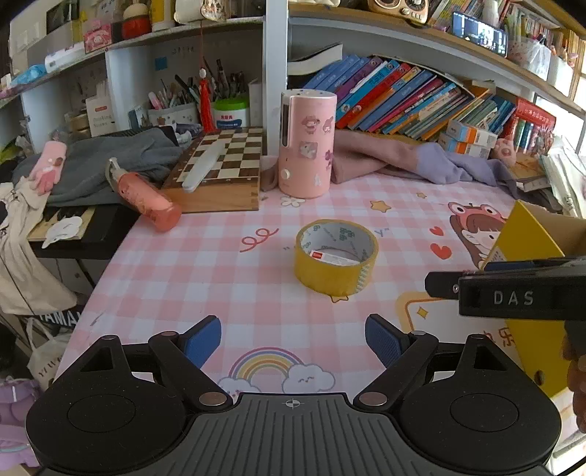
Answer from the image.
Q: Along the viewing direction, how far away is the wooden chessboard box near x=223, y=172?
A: 38.7 cm.
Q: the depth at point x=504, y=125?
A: 53.7 cm.
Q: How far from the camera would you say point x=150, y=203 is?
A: 33.0 cm.
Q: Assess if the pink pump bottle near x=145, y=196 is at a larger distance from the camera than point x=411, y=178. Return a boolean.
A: False
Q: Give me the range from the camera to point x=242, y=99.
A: 56.6 cm.
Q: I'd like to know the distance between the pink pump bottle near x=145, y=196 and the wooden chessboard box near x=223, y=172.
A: 12.2 cm.
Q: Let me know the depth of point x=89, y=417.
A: 4.3 cm.
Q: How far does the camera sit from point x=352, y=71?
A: 50.1 cm.
